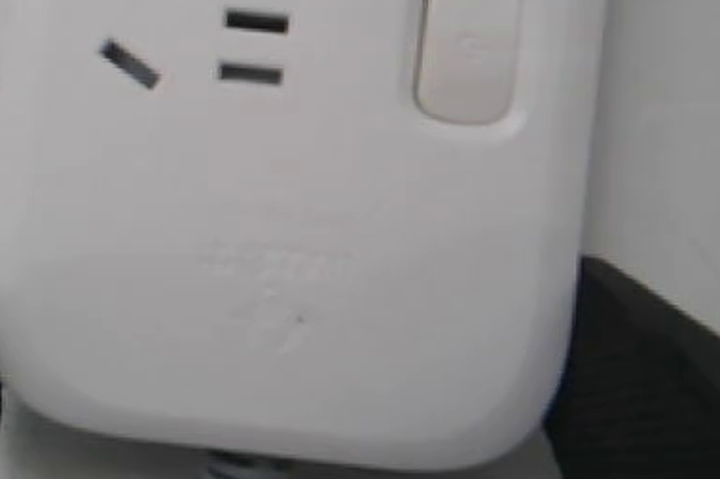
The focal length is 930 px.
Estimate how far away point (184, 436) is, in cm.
10.5
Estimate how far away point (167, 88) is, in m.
0.10
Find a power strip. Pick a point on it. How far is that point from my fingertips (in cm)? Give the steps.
Where the fingertips would meet: at (278, 365), depth: about 12.0 cm
Power strip: at (296, 116), depth: about 10.5 cm
Ahead = object depth - fingertip depth = 10.5 - 12.0 = -1.5 cm
Right of the fingertips: about 0.2 cm
Down from the fingertips: about -3.2 cm
Straight-line distance = sqrt(ahead^2 + right^2 + down^2) = sqrt((-1.5)^2 + 0.2^2 + (-3.2)^2) = 3.5 cm
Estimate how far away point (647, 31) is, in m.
0.14
